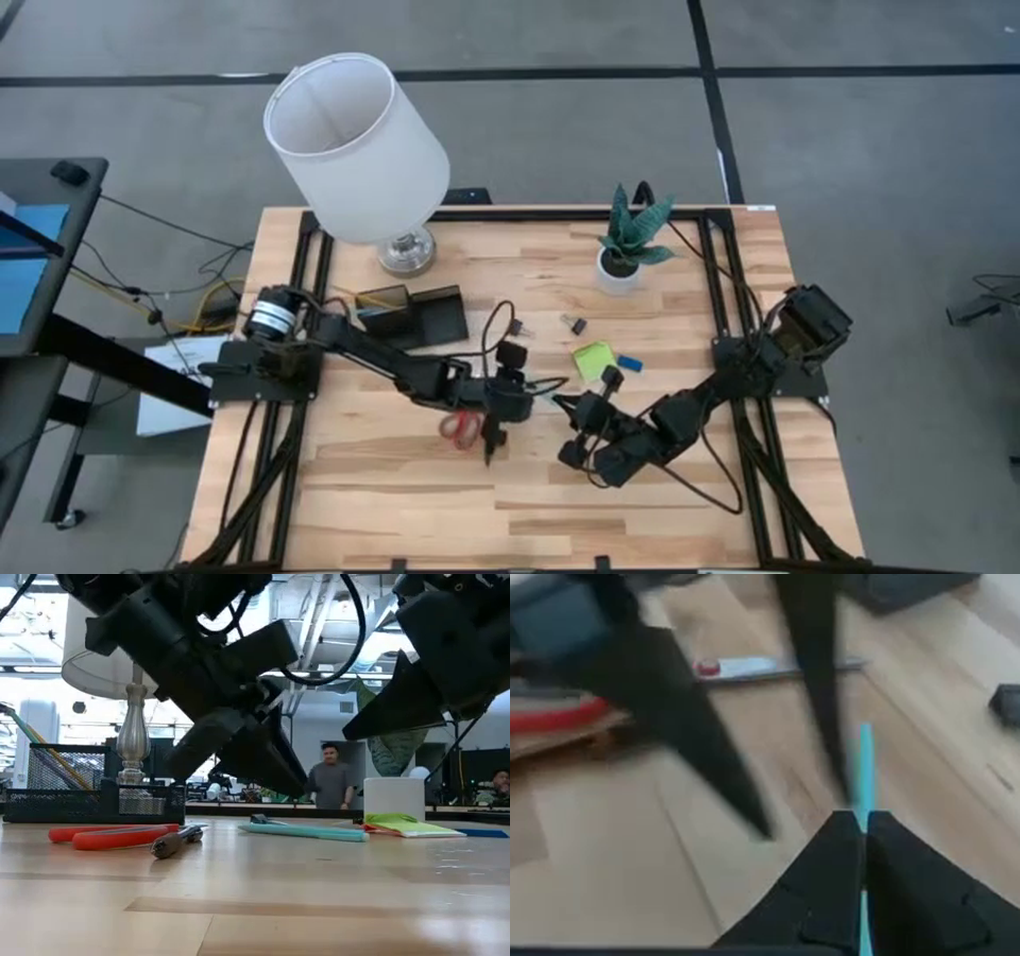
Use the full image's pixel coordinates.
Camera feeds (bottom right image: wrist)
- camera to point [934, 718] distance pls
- About 271mm.
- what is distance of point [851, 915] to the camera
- About 66mm.
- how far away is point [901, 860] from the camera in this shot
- About 81mm.
